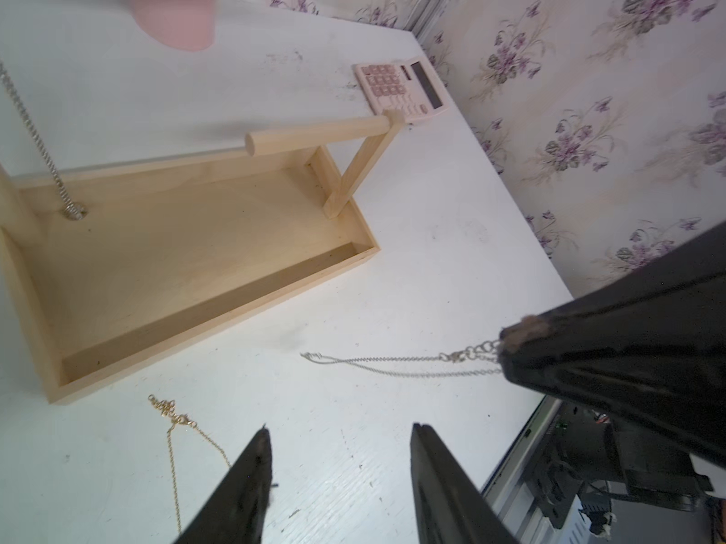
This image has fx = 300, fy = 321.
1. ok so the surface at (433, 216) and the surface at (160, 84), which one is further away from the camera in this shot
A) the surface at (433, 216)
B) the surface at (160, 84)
A
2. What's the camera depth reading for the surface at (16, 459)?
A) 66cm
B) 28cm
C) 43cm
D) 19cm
D
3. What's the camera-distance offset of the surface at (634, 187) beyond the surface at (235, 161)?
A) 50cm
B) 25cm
B
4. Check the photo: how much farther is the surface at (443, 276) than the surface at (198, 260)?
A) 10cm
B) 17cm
B
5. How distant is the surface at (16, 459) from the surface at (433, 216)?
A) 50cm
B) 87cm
A
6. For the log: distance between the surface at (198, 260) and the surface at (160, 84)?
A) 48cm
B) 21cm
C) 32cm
B
